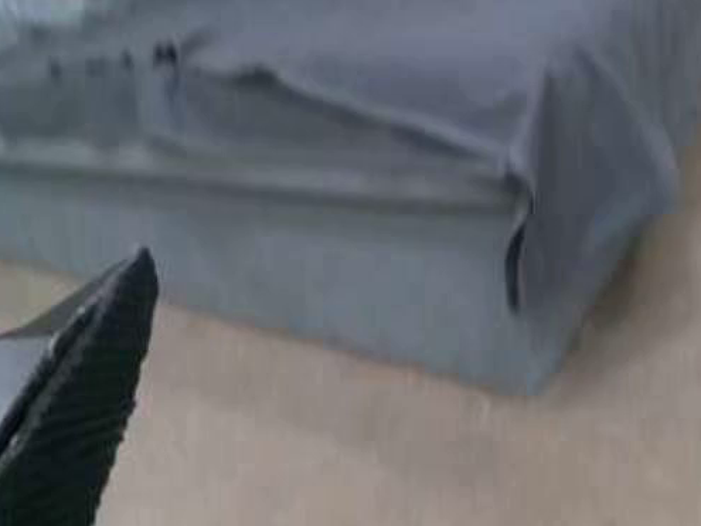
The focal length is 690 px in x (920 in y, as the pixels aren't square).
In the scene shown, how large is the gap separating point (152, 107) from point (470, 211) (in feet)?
1.299

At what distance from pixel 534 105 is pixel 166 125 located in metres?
0.440

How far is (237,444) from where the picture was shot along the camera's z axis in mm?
742

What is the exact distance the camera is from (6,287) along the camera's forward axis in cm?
126.9

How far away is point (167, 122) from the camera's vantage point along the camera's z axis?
79.5cm

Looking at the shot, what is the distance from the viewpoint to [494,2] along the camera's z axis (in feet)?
2.293

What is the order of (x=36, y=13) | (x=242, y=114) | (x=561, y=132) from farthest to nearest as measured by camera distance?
(x=36, y=13), (x=242, y=114), (x=561, y=132)

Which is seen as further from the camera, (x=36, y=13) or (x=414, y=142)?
(x=36, y=13)

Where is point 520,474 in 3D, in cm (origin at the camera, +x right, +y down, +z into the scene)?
(15.3, 14.3, 62.1)

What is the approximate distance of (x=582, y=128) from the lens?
565mm

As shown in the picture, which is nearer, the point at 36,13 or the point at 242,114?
the point at 242,114

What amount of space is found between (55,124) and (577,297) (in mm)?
737

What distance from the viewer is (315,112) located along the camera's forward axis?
0.666 meters

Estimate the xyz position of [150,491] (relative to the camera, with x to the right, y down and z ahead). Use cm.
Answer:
(-20.1, 17.2, 71.1)

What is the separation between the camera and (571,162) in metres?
0.558

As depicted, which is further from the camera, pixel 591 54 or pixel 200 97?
pixel 200 97

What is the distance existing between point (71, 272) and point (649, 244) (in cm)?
92.1

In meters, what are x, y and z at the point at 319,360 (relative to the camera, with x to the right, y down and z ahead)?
(-0.037, 0.088, 0.830)

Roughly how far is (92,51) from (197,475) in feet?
1.537

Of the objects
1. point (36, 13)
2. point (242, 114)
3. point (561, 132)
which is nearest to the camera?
point (561, 132)

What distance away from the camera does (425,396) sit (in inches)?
28.87

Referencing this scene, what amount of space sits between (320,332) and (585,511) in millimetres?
368

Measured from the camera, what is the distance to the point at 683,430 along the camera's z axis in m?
0.614
